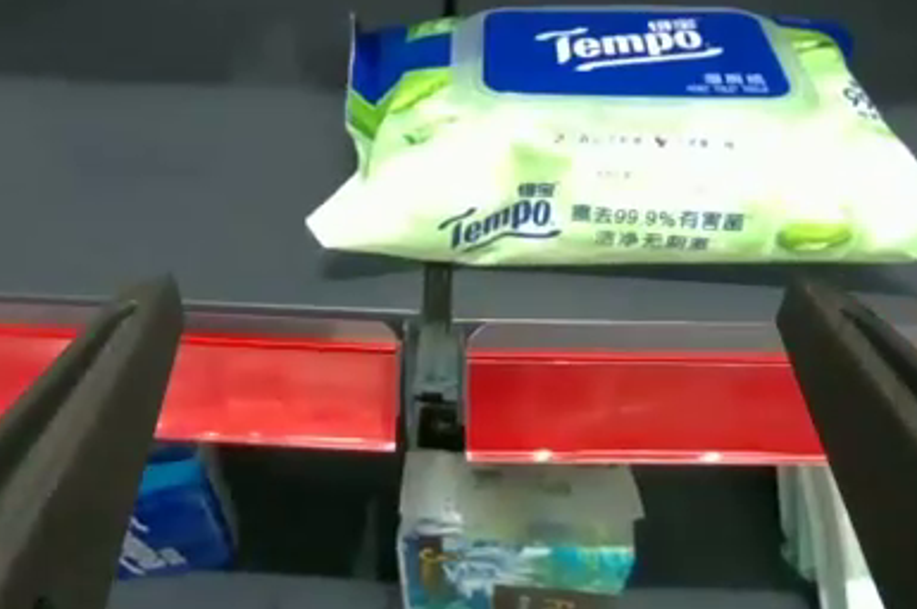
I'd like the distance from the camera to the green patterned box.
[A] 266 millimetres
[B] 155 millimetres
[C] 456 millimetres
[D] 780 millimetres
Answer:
[C]
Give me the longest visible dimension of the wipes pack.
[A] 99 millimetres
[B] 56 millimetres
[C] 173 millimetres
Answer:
[C]
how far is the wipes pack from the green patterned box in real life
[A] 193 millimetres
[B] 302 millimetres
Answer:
[B]
